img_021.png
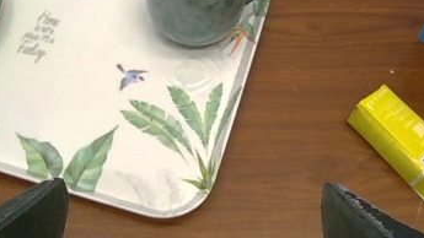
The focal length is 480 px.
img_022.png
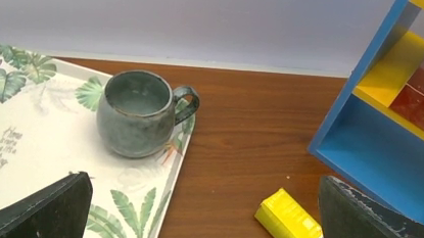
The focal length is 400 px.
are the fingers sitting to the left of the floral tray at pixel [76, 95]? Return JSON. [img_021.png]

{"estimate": false}

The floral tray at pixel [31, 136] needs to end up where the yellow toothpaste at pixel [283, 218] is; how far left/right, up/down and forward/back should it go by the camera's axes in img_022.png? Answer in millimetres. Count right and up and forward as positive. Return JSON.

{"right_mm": 314, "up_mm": -95, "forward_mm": -30}

